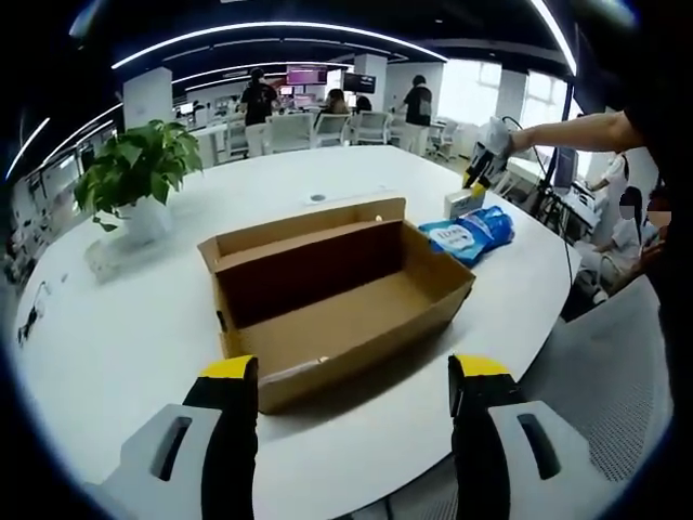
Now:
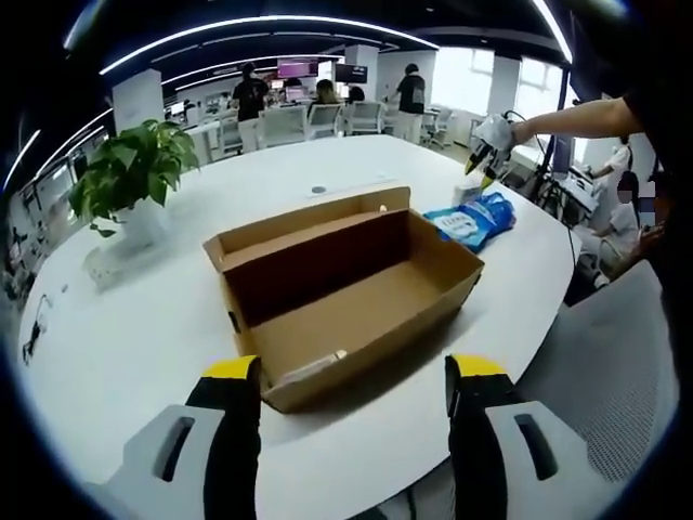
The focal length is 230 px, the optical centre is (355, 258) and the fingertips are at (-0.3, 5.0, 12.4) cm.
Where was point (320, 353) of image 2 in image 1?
[306, 357]
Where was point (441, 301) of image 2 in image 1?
[429, 312]
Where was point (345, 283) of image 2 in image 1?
[337, 290]
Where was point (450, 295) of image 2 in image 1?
[440, 306]
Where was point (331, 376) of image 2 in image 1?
[311, 380]
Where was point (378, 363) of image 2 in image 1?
[363, 370]
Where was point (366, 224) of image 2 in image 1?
[359, 233]
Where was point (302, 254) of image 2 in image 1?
[296, 259]
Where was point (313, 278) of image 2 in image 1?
[304, 284]
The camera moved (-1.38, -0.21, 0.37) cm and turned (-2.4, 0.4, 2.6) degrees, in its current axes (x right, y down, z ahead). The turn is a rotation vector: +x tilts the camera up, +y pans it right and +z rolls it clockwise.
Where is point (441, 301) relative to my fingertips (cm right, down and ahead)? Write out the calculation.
Same point in image 1: (429, 312)
Lens distortion: too large to triangulate
Estimated depth ≈ 22.7 cm
Right of the camera ≈ 9.1 cm
Down from the camera ≈ 4.5 cm
Offset = (right, down, depth) - fingertips = (9.1, 4.5, 22.7) - (-0.3, 5.0, 12.4) = (9.4, -0.5, 10.3) cm
Between the fingers? no
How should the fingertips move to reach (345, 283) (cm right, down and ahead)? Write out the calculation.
Same point in image 1: (337, 290)
Lens distortion: small
With the camera's turn undone = (337, 290) rotated by (2.4, -0.4, -2.6) degrees = (337, 281)
Parallax in x = 337 - 345 = -8 px, too small to triangulate
Estimated depth ≈ 34.4 cm
Right of the camera = (x - centre x) · depth / focal length = (345 - 355) · 34.4 / 230 = -1.5 cm
Down from the camera = (y - centre y) · depth / focal length = (283 - 258) · 34.4 / 230 = 3.7 cm
Offset = (right, down, depth) - fingertips = (-1.5, 3.7, 34.4) - (-0.3, 5.0, 12.4) = (-1.2, -1.3, 22.0) cm
Between the fingers? no
